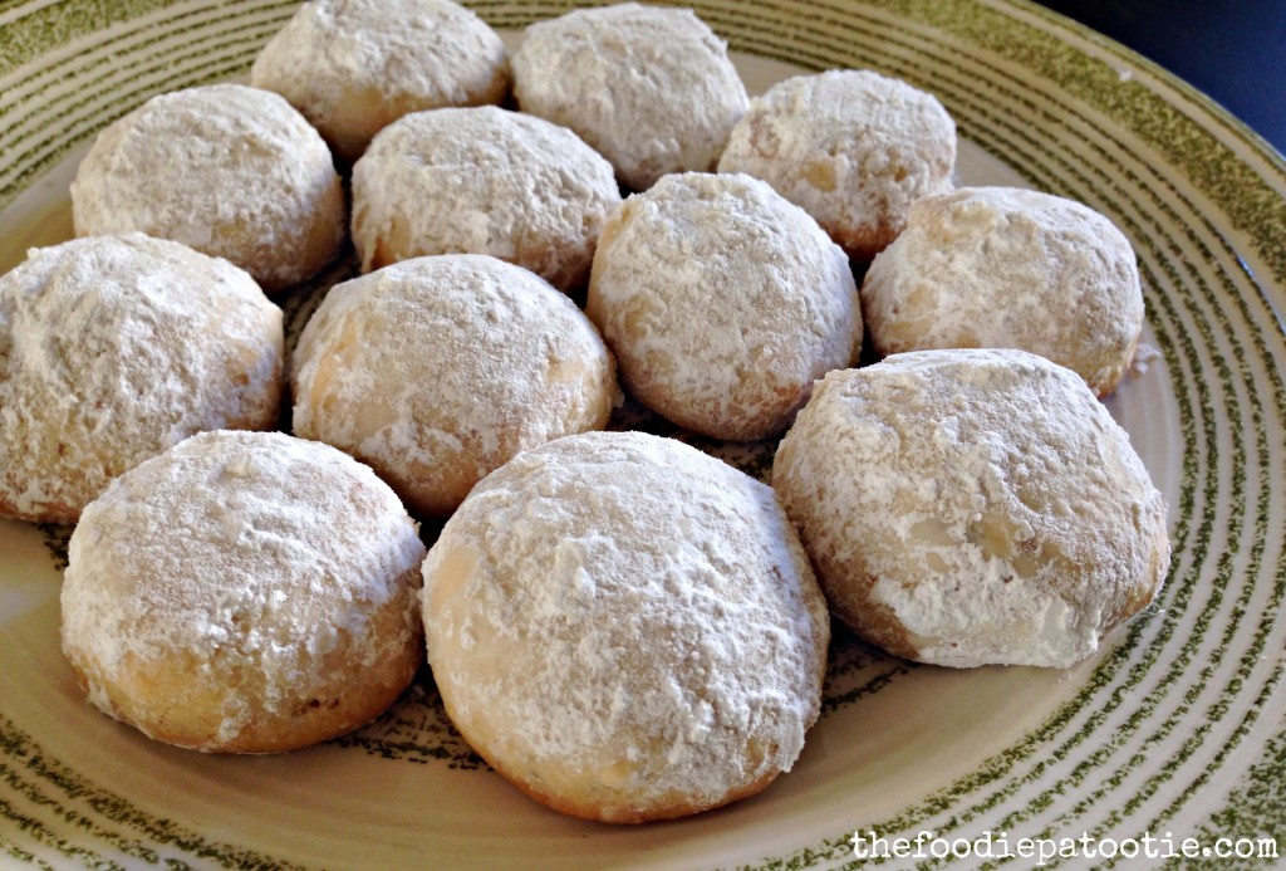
I'm wondering how far the round cookie at (973, 508) is from the snowball cookie at (627, 630).
=> 4 centimeters
Let me know the depth of the spot at pixel (725, 297).
=> 20 centimeters
How far are the spot at pixel (725, 297) and the spot at pixel (455, 563) from each other?
=> 5 centimeters
Depth estimate for the snowball cookie at (627, 630), please.
=> 16 centimeters
For this image, determine the depth of the round cookie at (973, 508).
=> 17 centimeters
Say whether the spot at pixel (683, 696) is located less than 7 centimeters from the camera that shot this. (yes/no)
=> no
Checking: how far is the spot at pixel (455, 563) from my camera right now?
=> 17 centimeters
How far away from the viewer does the spot at pixel (540, 512) sit?
=> 17 centimeters
